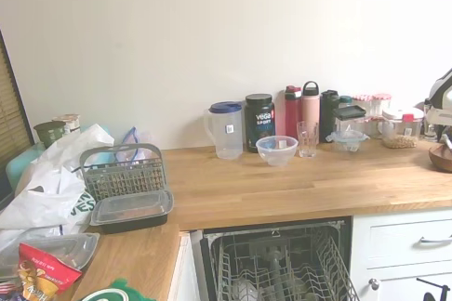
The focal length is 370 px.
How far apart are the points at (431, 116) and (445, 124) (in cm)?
6.4
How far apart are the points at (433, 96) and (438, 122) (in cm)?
21.3
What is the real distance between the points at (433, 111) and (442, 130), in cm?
10.8
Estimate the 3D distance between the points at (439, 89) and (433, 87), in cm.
4.5
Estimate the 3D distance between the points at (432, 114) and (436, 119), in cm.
2.9
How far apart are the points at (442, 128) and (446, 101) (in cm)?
24.6
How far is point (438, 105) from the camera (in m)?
1.139
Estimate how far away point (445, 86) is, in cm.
106.7
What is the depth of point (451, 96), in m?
1.111
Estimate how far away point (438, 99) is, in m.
1.124
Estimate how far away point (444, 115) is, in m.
1.287
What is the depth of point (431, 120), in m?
1.309
